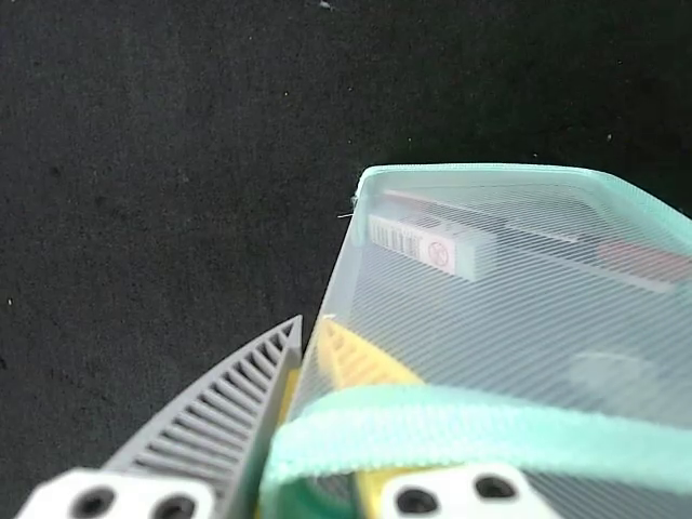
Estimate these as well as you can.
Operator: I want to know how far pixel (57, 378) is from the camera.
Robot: About 27.0 centimetres
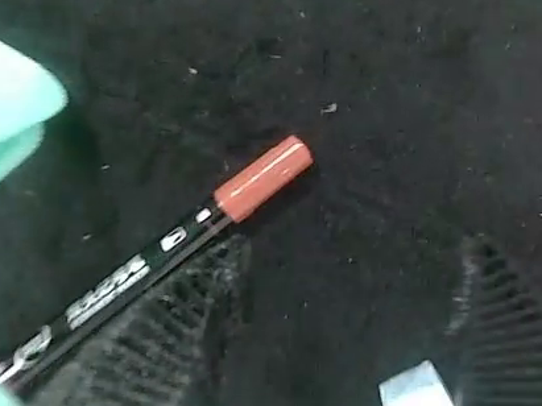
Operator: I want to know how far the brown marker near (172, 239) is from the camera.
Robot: About 15.6 centimetres
